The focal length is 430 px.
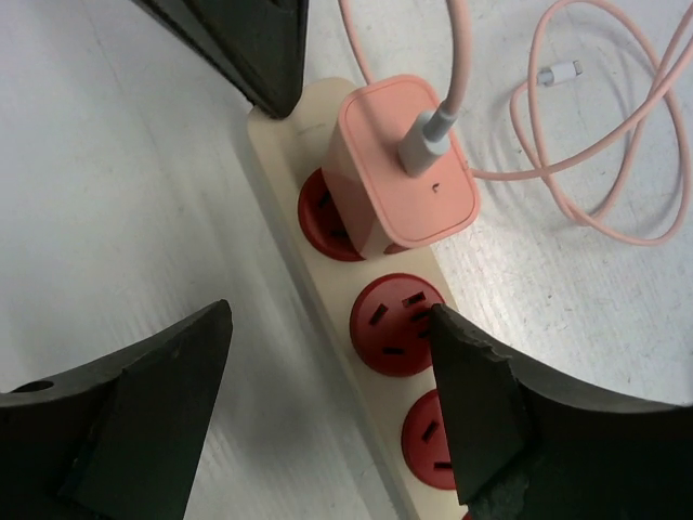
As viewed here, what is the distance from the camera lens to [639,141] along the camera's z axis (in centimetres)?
20.8

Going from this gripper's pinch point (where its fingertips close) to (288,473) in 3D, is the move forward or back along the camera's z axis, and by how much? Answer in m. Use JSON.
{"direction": "forward", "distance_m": 0.020}

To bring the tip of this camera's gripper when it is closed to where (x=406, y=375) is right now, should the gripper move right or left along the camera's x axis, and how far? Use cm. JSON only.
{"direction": "right", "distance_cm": 2.7}

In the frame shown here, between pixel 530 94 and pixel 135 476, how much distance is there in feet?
0.673

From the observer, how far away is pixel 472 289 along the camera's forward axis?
0.188m

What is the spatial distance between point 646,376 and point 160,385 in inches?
8.53

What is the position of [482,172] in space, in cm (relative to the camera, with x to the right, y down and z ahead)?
(6.0, -4.2, 18.8)

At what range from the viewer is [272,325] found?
0.172 metres

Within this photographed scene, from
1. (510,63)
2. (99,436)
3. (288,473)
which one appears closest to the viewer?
(99,436)

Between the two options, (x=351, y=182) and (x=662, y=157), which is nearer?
(x=351, y=182)

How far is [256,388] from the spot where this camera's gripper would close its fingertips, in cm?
4.8

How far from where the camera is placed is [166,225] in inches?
6.58

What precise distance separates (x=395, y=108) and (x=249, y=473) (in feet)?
0.476

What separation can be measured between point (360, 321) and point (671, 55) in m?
0.215

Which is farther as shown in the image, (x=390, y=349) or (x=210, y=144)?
(x=210, y=144)

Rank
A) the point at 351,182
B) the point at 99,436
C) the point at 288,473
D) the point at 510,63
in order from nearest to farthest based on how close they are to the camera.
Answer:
1. the point at 99,436
2. the point at 351,182
3. the point at 288,473
4. the point at 510,63

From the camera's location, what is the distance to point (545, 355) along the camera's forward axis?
0.192 metres

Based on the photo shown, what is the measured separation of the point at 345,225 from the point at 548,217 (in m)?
0.110

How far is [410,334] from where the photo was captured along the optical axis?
150 millimetres

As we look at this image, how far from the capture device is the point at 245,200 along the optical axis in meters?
0.173

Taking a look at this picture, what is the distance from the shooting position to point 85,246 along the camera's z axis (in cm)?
16.2

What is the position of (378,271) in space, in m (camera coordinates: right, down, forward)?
(0.011, 0.002, 0.150)

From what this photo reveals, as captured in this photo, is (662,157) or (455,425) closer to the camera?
(455,425)

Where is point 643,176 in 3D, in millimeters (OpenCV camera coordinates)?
(147, -45, 208)

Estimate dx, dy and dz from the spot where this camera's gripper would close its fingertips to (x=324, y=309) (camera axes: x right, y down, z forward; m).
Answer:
(-0.002, -0.001, 0.001)

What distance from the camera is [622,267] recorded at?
203 mm

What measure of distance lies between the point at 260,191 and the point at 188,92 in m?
0.049
